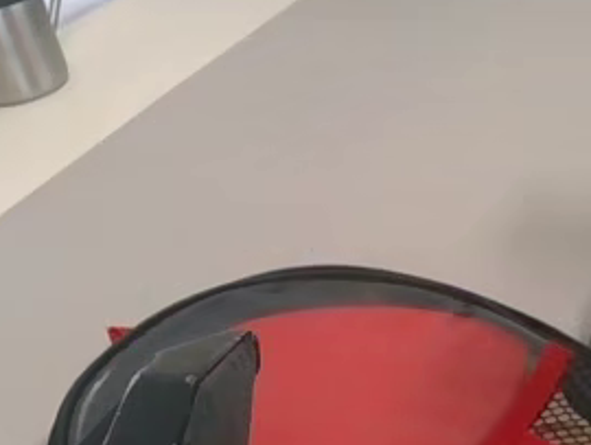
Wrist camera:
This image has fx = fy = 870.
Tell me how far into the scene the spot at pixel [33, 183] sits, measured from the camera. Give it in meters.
0.533
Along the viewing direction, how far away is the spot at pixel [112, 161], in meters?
0.542
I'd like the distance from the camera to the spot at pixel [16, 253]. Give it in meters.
0.458
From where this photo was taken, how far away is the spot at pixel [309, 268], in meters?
0.359
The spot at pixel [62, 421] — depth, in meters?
0.319
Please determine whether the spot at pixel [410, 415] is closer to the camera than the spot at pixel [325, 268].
yes
